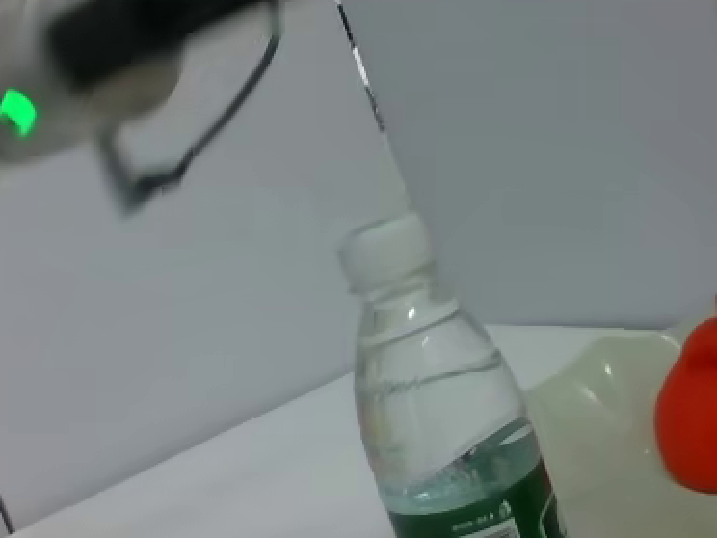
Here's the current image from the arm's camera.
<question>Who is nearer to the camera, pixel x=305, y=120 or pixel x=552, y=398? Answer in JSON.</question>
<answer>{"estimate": "pixel x=552, y=398"}</answer>
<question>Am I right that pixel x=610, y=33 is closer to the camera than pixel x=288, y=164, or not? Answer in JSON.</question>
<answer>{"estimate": true}</answer>
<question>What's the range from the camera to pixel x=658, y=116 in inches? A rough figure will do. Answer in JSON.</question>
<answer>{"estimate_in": 29}</answer>
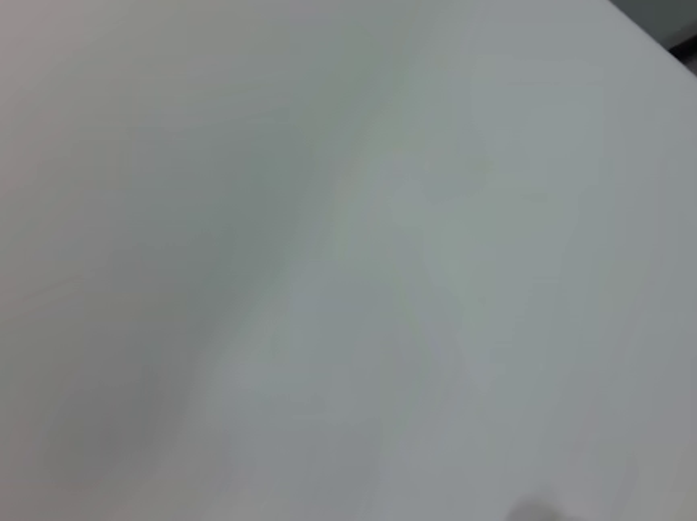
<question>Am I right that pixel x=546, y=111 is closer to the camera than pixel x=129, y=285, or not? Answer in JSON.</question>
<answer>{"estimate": false}</answer>
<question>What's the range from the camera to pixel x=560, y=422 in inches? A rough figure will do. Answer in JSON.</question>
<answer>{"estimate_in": 11}</answer>
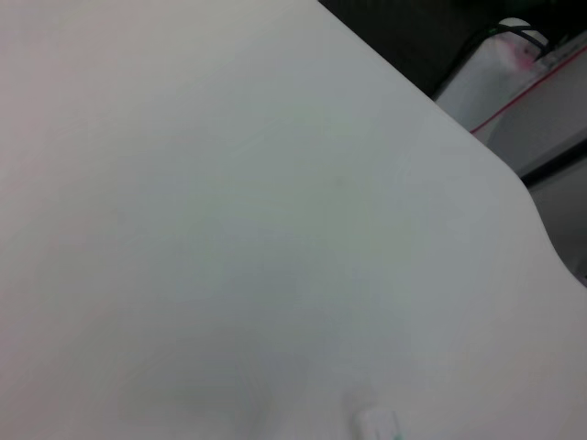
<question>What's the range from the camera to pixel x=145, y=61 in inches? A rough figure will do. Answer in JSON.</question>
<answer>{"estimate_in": 10}</answer>
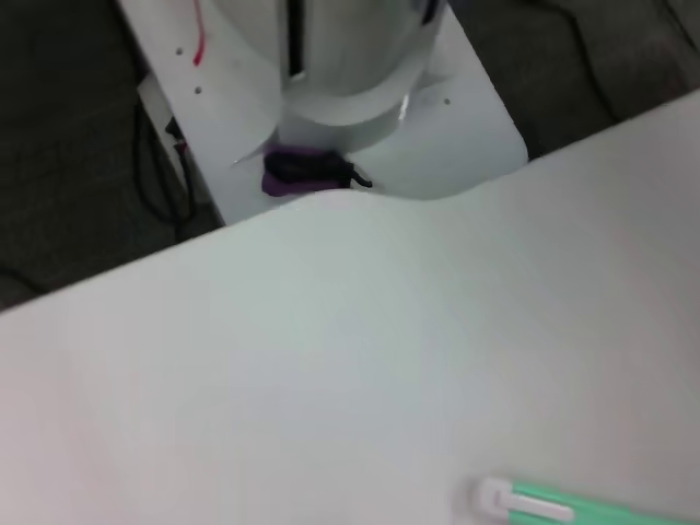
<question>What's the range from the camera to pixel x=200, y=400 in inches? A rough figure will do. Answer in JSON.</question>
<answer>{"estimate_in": 10}</answer>
